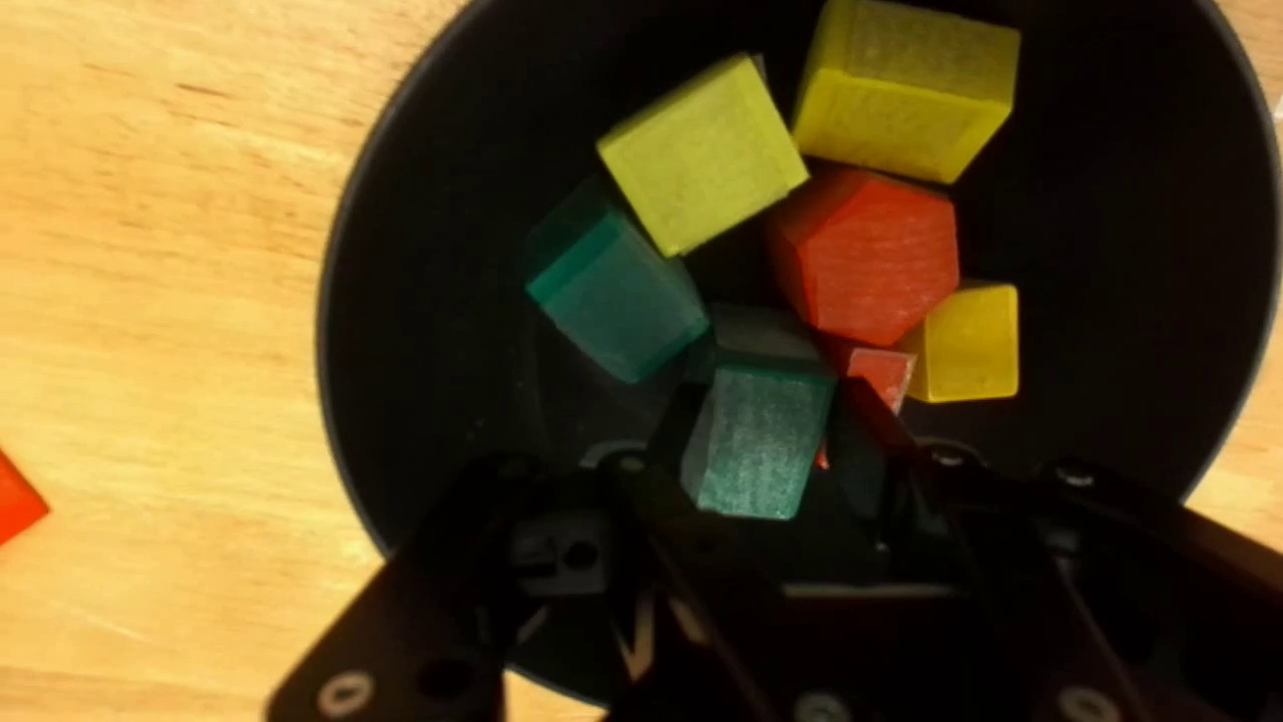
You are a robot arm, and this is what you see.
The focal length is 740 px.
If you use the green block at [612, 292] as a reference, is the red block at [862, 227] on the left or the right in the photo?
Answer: right
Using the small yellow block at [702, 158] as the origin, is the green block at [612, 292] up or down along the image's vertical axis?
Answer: down
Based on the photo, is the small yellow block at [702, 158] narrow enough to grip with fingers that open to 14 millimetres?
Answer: no
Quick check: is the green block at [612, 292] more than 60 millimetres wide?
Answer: no
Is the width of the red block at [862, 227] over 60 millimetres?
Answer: no
